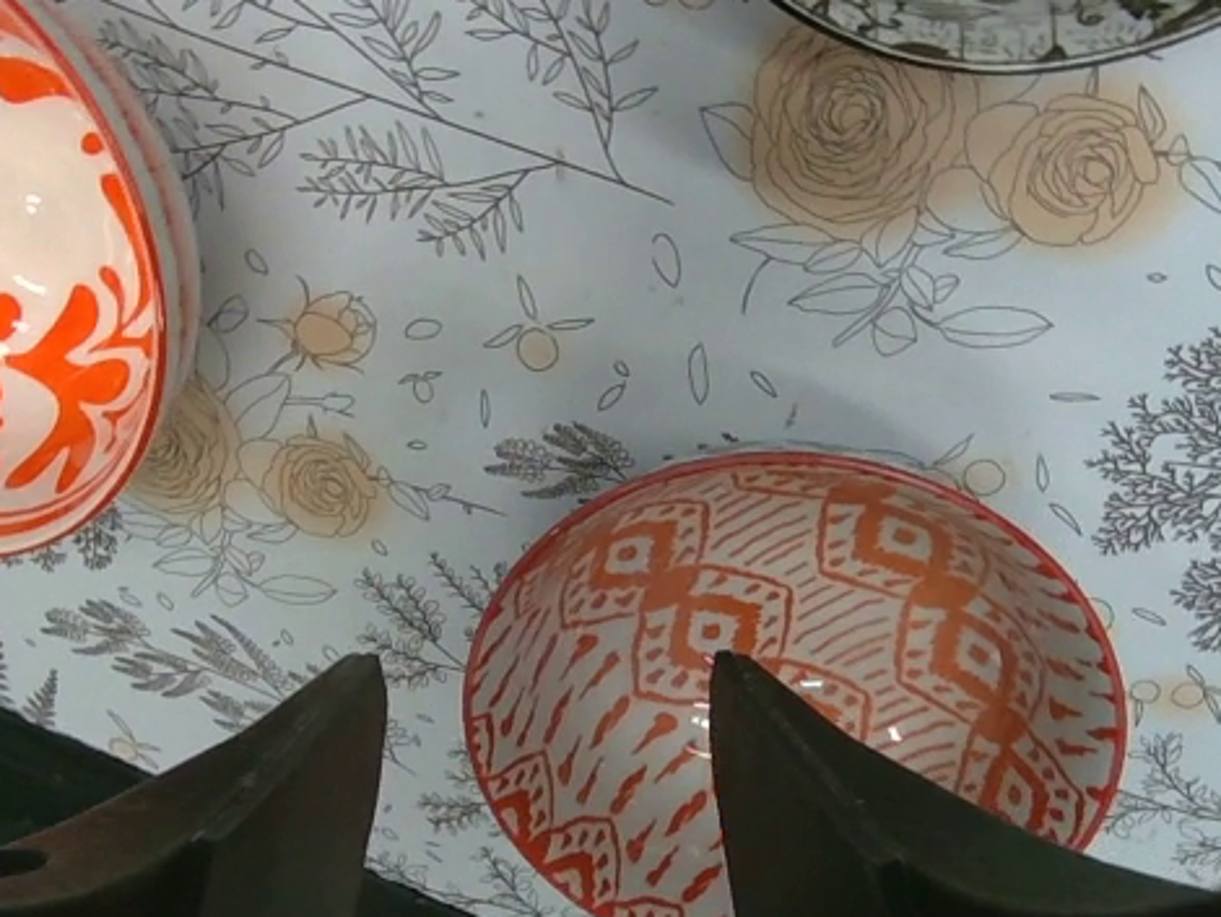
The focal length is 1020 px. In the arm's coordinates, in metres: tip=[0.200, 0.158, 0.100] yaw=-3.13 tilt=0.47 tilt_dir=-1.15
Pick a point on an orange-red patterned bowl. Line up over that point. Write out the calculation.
Orange-red patterned bowl: at (879, 588)
Spot straight below the gripper: (611, 513)
Offset right in the image ≈ 0.056 m
Offset up in the image ≈ -0.020 m
Image right, in the arm's axes = (cos(yaw), sin(yaw)) = (cos(-3.13), sin(-3.13)) = (-1.000, -0.012)
Image up, in the arm's axes = (-sin(yaw), cos(yaw)) = (0.012, -1.000)
Move = offset right · image right + offset up · image up = 0.056 · (-1.000, -0.012) + (-0.020) · (0.012, -1.000) = (-0.056, 0.019) m
Target = tip + move = (0.200, 0.158) + (-0.056, 0.019) = (0.144, 0.177) m
Length of the move = √((-0.056)² + 0.019²) = 0.059 m
Already lined up (within 0.02 m)? 0.059 ≥ 0.02, so no
